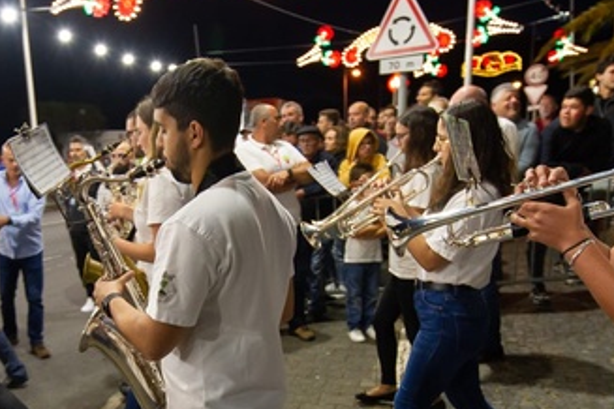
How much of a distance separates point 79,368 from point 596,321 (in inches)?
203

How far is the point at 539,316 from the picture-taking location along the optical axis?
7.15m

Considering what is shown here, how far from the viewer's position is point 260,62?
4300 cm

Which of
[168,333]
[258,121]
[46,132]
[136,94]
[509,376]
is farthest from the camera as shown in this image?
[136,94]

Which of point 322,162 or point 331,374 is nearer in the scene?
point 331,374

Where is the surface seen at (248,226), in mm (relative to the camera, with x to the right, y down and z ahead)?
(-182, 71, 1928)

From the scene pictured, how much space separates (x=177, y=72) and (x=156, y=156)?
4.55 ft

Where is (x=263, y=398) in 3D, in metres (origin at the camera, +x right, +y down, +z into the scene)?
(-0.14, 0.61, 1.96)

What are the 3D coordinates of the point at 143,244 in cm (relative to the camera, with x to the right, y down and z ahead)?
(-91, 23, 348)

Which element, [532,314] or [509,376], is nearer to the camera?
[509,376]

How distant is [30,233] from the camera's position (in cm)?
679

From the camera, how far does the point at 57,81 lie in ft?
153

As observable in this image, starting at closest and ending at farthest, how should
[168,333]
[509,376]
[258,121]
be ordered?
1. [168,333]
2. [509,376]
3. [258,121]

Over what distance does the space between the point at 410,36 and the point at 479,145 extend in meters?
3.69

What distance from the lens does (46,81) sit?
4554 centimetres

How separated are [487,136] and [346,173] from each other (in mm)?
3992

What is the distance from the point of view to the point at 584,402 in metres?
4.95

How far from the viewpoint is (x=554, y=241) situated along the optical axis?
2023mm

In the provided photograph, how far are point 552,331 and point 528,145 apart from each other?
227 cm

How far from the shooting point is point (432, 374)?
3390mm

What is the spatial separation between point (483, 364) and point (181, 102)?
15.0ft

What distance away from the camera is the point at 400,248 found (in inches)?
149
